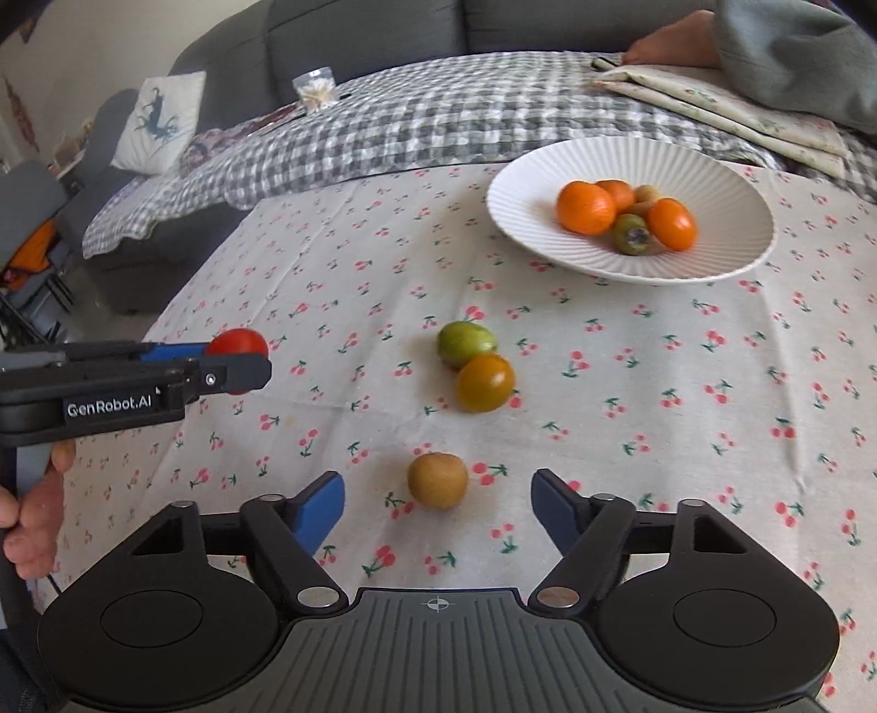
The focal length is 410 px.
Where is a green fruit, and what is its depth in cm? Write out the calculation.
Position in the image: (461, 340)
Opposite edges: (438, 354), (487, 329)
Span in the image = √((487 − 438)² + (354 − 329)²) = 55 px
Actual span ≈ 3.1 cm
Distance = focal length × actual span / span in the image = 410 × 3.1 / 55 = 23.1 cm
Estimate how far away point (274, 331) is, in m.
0.324
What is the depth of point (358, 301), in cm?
31.5
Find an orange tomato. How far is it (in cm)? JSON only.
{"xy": [586, 209], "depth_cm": 25.0}
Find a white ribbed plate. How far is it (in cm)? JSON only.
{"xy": [735, 221], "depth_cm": 22.5}
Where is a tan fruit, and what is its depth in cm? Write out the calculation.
Position in the image: (437, 476)
Opposite edges: (407, 478), (467, 484)
Span in the image = √((467 − 407)² + (484 − 478)²) = 60 px
Actual span ≈ 2.8 cm
Distance = focal length × actual span / span in the image = 410 × 2.8 / 60 = 19.1 cm
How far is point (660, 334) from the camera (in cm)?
21.9
